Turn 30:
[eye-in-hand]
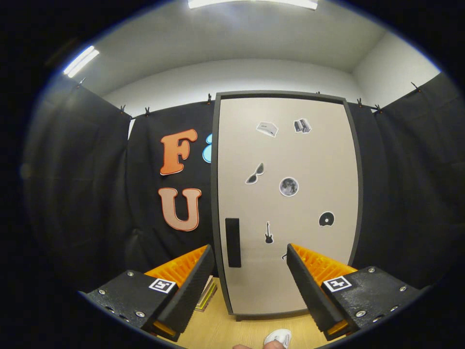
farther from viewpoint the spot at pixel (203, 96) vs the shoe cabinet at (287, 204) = spot at pixel (203, 96)
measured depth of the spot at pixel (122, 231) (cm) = 77.3
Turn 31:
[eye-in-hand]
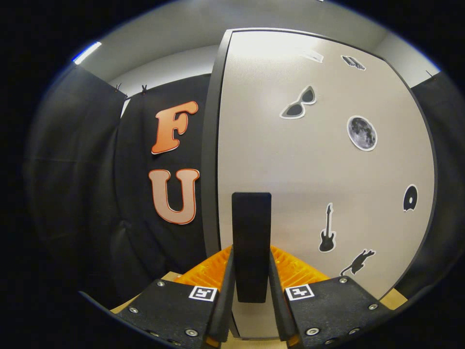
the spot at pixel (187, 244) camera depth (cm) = 66.3
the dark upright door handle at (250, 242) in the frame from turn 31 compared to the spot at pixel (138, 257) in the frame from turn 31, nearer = dark upright door handle at (250, 242) in the frame from turn 31
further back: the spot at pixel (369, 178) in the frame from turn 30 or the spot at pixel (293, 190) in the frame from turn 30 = spot at pixel (369, 178) in the frame from turn 30
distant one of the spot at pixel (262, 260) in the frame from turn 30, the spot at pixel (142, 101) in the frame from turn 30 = spot at pixel (142, 101) in the frame from turn 30
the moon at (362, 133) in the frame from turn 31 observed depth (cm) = 12.3
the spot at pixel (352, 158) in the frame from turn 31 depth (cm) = 12.7
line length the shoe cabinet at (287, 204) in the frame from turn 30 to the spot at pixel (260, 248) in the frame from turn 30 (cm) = 13.5
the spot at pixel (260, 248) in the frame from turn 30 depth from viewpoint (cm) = 32.0
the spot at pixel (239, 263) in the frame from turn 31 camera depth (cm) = 11.3
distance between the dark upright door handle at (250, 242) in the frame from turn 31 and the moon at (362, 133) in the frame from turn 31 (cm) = 17.0
